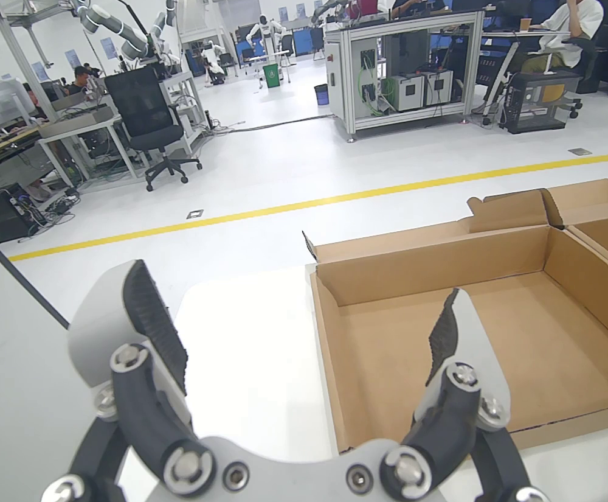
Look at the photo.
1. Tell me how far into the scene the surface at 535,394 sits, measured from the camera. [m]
~0.26 m
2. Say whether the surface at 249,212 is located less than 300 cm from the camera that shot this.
yes
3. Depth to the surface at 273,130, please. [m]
~3.66 m
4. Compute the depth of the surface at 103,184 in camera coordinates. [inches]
~128 in
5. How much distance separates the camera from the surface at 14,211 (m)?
~2.47 m
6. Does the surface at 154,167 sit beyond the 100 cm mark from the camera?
yes
